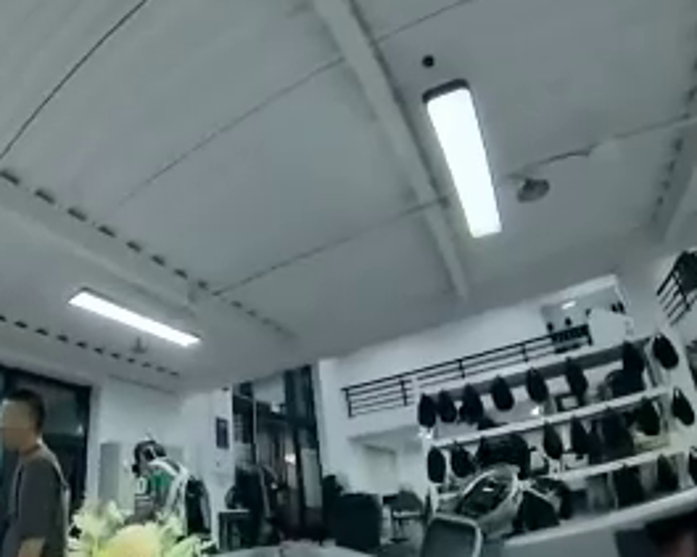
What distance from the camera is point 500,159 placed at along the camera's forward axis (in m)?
2.535

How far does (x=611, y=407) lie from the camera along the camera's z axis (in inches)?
101.60

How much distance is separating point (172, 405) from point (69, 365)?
1.364 meters

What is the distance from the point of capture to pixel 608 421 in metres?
2.603

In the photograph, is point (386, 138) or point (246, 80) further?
point (386, 138)

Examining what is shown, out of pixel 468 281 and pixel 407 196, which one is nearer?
pixel 407 196

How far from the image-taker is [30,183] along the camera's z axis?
1.891 metres

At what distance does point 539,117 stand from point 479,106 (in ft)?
1.364

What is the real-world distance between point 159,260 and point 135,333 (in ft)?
4.458

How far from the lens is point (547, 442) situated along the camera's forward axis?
2.638 meters

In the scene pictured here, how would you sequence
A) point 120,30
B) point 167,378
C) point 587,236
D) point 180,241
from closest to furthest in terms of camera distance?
point 120,30 < point 180,241 < point 587,236 < point 167,378

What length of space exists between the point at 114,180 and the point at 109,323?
6.292 ft

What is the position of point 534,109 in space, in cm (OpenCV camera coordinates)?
(106.5, -97.5, 222.3)

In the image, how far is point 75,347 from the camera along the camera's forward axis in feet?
11.782

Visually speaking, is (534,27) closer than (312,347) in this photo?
Yes

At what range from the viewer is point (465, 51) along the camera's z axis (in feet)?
6.119

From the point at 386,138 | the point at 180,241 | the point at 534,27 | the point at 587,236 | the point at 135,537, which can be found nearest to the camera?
the point at 135,537

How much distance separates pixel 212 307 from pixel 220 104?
1.878 meters

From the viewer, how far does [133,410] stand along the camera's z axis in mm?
3840

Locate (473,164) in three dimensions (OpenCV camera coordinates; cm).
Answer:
(63.3, -57.7, 203.5)

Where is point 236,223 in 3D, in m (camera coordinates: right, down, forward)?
(-0.740, -0.388, 2.627)

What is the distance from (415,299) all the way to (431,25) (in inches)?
106.81

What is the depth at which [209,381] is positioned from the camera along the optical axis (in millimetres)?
4294
